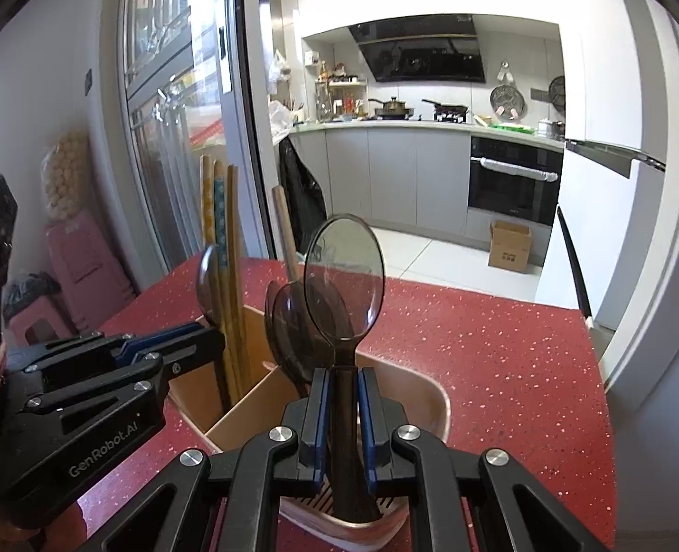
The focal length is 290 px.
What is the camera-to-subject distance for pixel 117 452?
0.060m

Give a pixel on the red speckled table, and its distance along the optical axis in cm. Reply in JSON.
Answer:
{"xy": [514, 359], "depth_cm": 27.8}

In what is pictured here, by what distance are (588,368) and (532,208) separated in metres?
1.489

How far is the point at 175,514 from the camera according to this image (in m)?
0.040

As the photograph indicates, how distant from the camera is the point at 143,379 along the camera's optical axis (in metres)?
0.094

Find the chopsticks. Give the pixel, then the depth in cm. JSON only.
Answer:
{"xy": [221, 246], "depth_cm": 17.1}

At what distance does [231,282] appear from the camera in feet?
0.567

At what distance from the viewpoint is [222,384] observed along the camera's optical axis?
16.8 centimetres

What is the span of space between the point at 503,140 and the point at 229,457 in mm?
1765

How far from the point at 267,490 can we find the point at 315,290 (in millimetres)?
84

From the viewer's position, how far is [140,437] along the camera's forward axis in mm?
72

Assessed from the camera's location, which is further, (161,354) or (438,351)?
(438,351)

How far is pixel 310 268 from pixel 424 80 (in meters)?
2.308

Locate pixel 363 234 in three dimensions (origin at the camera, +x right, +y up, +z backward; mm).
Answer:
(11, 20, -137)

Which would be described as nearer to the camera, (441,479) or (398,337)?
(441,479)

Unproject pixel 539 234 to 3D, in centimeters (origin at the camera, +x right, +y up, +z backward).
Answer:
(117.1, 27.4, -142.0)

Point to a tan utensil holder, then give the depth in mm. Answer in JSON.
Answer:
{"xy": [420, 397], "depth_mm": 121}

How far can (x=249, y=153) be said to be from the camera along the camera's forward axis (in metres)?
0.482

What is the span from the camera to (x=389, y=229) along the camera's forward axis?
205.2 cm

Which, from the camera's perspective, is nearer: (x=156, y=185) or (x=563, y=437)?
(x=563, y=437)
